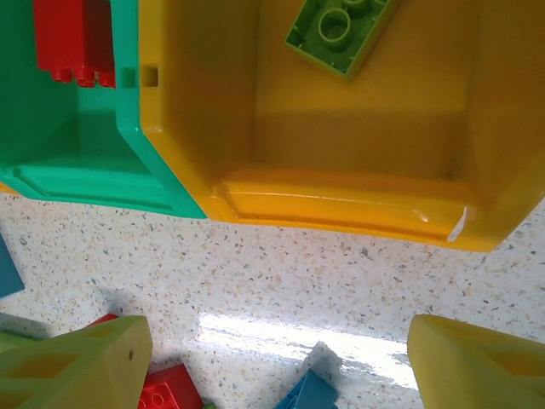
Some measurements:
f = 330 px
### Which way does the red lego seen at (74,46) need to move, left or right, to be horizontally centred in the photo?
right

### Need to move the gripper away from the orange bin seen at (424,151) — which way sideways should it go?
left

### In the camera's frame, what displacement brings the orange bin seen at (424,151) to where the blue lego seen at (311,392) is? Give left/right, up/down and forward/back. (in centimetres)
4.9 cm to the left, then 12.5 cm down, then 2.6 cm forward

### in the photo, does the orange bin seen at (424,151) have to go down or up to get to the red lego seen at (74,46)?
up

